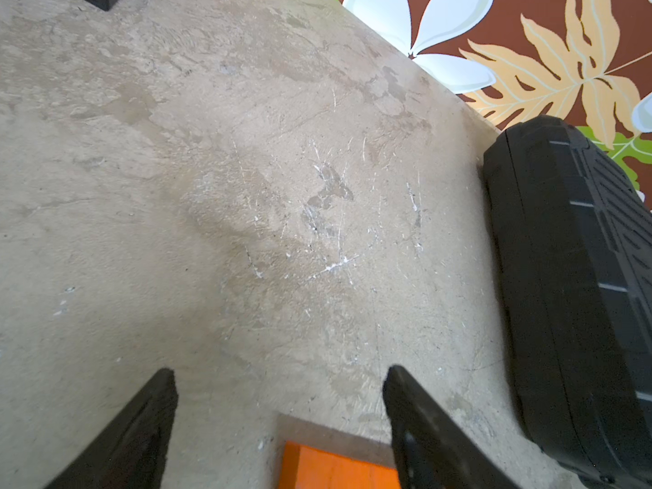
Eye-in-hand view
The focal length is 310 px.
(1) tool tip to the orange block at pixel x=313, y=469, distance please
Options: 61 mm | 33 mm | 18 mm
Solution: 61 mm
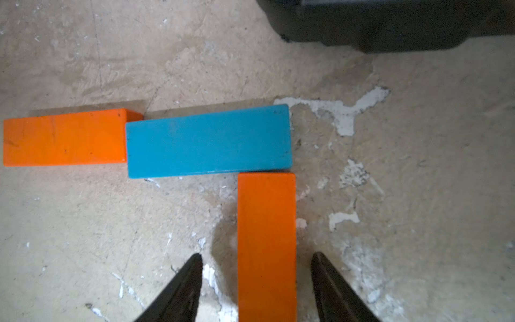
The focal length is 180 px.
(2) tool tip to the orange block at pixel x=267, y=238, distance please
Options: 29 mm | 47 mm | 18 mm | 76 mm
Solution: 18 mm
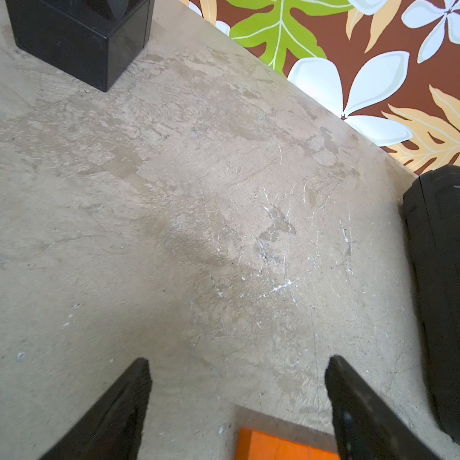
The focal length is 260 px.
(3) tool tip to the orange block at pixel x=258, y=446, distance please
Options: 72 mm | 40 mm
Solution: 72 mm
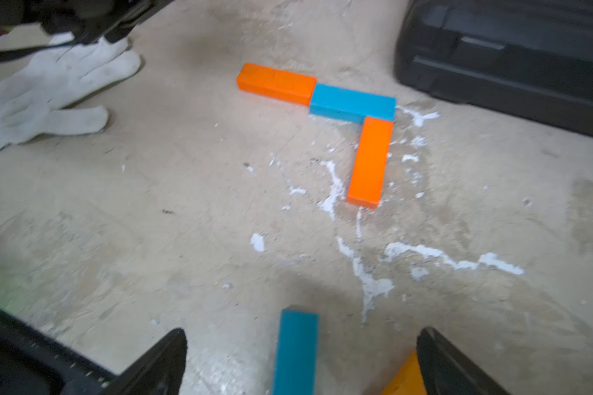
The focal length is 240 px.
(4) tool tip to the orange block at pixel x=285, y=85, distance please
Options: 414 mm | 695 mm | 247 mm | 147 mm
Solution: 247 mm
